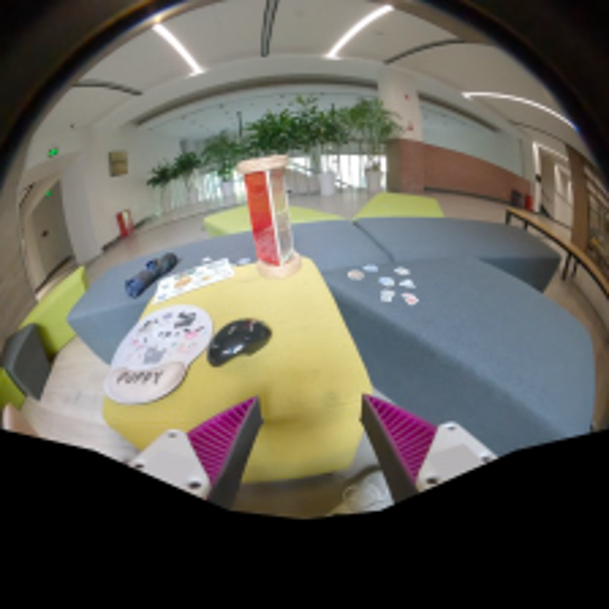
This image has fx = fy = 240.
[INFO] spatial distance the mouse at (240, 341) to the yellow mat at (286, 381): 0.088 m
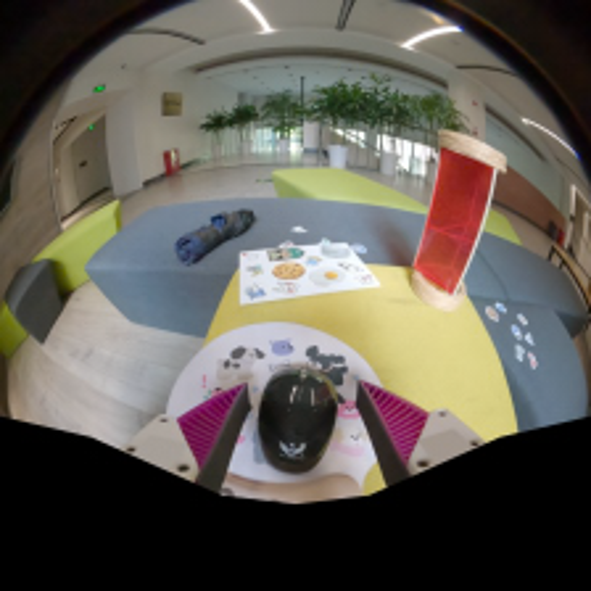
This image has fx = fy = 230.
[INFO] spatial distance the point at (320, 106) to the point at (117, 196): 4.340 m
